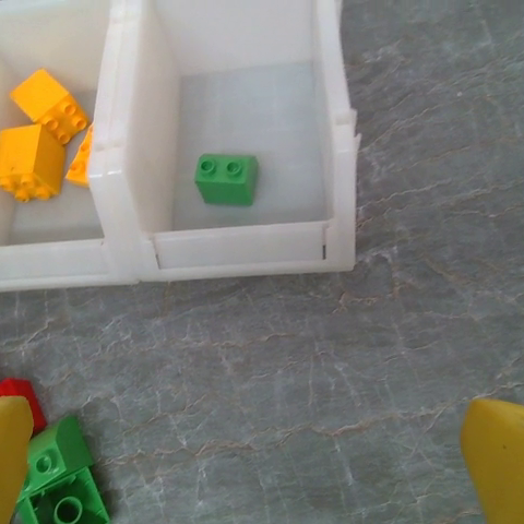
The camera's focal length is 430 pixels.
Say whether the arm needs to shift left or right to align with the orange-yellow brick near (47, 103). Left.
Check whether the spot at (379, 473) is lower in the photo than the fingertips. Yes.
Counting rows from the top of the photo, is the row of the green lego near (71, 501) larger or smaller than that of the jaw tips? Larger.
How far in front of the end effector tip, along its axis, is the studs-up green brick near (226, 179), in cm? 17.9 centimetres.
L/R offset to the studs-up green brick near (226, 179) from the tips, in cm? 1.2 centimetres left.
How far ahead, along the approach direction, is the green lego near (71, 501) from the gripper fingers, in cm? 7.3 centimetres.
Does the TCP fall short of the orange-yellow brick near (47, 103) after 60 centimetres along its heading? No.
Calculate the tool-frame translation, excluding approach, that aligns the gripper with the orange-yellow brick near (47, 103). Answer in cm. 13.9 centimetres left / 4.1 centimetres up.
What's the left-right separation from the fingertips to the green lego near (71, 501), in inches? 3.6 inches left.
